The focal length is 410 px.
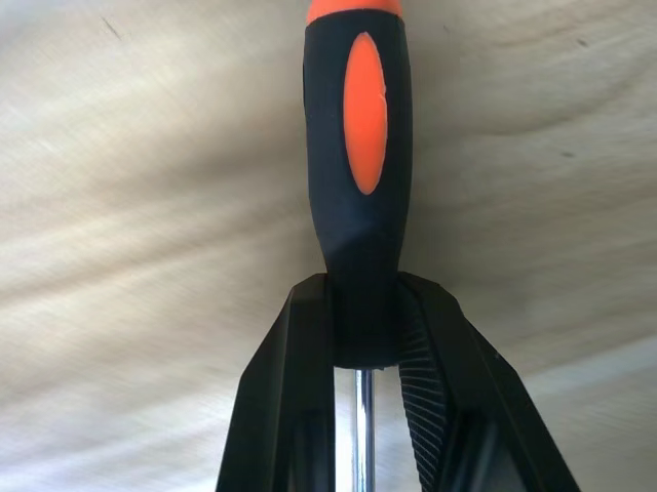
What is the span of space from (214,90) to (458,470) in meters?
0.109

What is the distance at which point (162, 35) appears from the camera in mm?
116

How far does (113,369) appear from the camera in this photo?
0.387 feet

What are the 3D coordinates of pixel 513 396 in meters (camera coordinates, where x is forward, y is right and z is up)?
(0.063, 0.029, -0.023)

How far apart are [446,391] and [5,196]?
134 millimetres

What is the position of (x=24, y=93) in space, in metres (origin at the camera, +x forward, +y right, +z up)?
(0.119, -0.091, 0.046)

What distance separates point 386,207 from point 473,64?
0.189 feet

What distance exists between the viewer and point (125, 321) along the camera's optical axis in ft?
0.385

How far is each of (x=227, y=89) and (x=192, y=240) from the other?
4.4cm

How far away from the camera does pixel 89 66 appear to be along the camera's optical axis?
117mm

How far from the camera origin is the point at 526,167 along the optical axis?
111mm

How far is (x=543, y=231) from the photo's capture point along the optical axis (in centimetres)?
11.1

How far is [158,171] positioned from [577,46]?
0.123m

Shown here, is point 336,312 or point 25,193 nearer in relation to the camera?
point 336,312

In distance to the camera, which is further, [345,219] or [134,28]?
[134,28]

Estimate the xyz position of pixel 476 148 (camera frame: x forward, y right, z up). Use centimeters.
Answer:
(11.1, 4.1, 2.8)

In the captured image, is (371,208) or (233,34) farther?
(233,34)

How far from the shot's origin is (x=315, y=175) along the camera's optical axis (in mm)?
88

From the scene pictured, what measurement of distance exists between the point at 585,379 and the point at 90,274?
14.5 centimetres

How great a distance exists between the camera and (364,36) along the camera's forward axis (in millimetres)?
80

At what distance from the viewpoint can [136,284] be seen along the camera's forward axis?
4.61 inches
